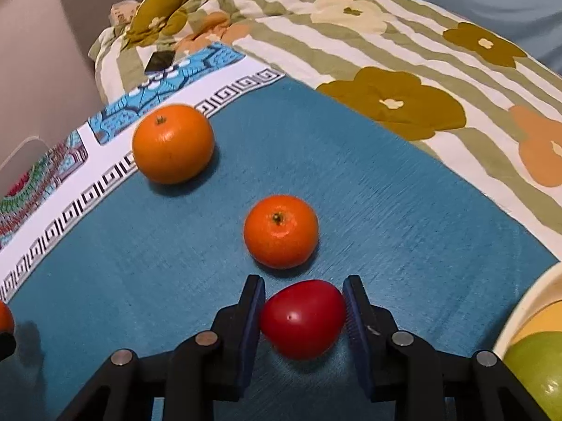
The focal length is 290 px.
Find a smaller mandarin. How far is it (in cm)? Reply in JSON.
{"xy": [280, 230], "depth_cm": 13.3}
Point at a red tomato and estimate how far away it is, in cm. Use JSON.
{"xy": [304, 318], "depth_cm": 10.3}
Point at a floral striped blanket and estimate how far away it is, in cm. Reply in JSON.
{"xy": [394, 48], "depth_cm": 64.0}
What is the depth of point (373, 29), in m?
0.69
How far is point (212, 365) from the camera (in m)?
0.07
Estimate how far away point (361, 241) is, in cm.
16.0
